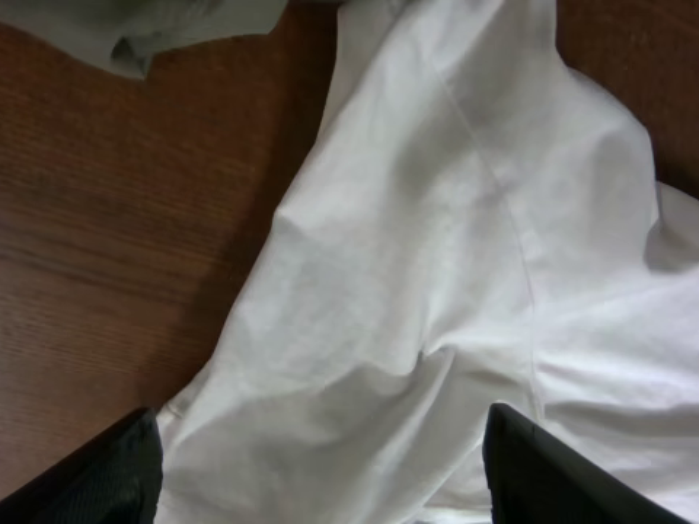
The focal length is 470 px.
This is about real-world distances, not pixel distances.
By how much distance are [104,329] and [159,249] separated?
4.0cm

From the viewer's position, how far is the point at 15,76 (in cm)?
15.0

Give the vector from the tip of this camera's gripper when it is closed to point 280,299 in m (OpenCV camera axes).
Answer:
(-0.021, -0.020, 0.087)

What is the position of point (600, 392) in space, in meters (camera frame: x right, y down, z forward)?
(0.117, 0.061, 0.225)

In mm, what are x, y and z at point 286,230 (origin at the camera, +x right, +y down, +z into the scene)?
(-24, -12, 175)

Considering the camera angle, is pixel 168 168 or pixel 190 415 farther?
pixel 190 415

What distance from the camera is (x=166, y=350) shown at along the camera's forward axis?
187 mm

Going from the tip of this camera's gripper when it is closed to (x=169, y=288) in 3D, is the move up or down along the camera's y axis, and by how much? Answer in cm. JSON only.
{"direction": "up", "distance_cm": 2.3}

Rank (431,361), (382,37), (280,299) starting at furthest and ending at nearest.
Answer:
(431,361)
(280,299)
(382,37)

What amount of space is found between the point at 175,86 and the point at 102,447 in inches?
5.02

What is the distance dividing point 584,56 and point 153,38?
0.516 feet

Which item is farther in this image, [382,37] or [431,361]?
[431,361]

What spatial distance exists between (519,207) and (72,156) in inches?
6.52

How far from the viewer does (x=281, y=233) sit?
17.6 cm

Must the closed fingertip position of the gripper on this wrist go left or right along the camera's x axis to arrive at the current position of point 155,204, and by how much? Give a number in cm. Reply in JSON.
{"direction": "left", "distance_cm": 6.6}

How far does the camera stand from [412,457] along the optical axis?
205mm

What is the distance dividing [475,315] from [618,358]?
76mm

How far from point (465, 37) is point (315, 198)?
0.252 ft

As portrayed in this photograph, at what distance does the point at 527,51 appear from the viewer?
172 millimetres

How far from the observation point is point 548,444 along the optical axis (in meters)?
0.08

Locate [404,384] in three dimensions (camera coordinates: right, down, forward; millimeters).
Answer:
(23, 52, 201)

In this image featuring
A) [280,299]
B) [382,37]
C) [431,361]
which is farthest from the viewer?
[431,361]

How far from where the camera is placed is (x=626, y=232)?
19.3 centimetres

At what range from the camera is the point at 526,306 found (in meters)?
0.20

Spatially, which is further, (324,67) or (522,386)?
(522,386)

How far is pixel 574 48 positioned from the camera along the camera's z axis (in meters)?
0.18

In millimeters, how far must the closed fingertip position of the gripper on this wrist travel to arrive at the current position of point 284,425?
111
